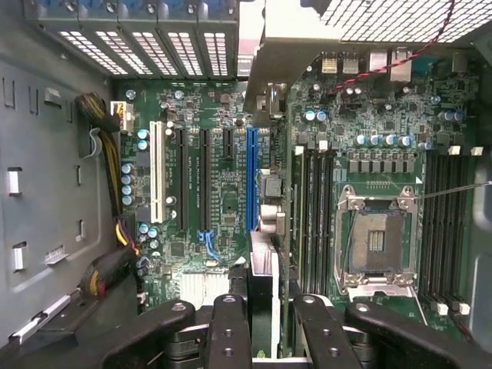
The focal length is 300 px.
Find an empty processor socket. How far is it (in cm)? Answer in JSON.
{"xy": [378, 239], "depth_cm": 27.8}
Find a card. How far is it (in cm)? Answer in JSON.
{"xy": [263, 292], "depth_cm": 11.9}
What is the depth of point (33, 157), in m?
0.162
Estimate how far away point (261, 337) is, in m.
0.117
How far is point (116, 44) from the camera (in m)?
0.184
